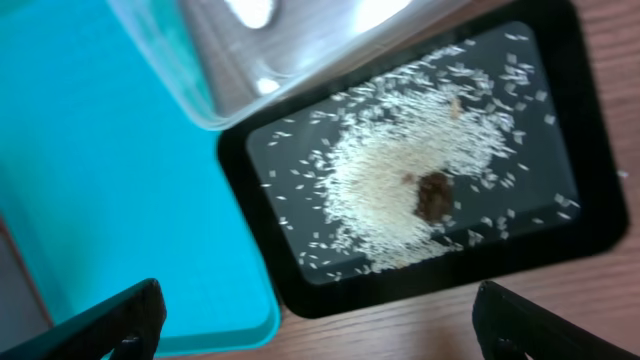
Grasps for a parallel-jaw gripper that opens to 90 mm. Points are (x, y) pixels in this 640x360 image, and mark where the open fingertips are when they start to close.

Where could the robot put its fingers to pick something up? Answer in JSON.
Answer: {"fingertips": [[399, 204], [464, 184]]}

